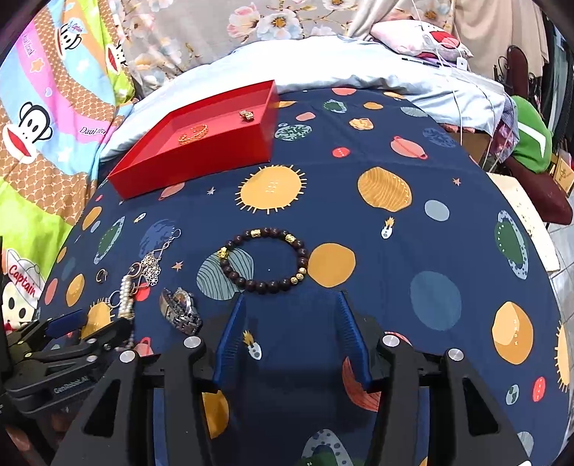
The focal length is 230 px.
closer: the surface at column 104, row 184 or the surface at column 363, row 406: surface at column 363, row 406
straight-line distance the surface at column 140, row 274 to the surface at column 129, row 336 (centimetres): 6.6
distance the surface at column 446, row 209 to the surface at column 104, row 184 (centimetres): 59.7
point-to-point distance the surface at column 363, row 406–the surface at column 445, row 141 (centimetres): 31.1
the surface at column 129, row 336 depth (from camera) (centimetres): 14.2
